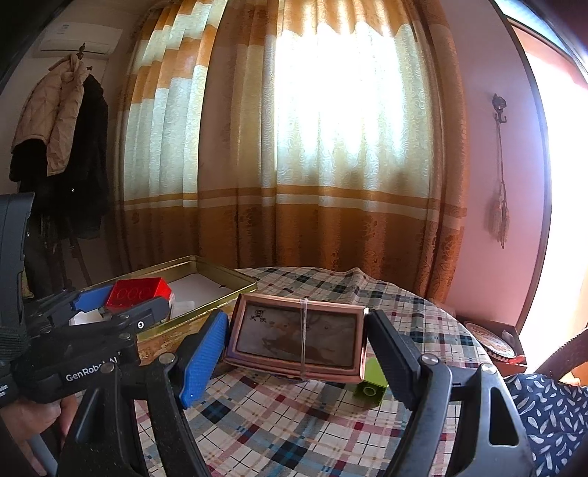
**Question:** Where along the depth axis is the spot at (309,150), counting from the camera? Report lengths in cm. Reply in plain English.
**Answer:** Maybe 71.2 cm.

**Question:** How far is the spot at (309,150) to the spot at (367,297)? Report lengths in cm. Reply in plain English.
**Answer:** That's roughly 54.1 cm.

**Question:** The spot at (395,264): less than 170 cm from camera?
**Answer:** Yes

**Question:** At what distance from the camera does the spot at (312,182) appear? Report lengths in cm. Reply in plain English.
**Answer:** I'd say 73.7 cm.

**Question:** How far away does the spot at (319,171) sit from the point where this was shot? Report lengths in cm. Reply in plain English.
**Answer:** Looks like 68.8 cm.

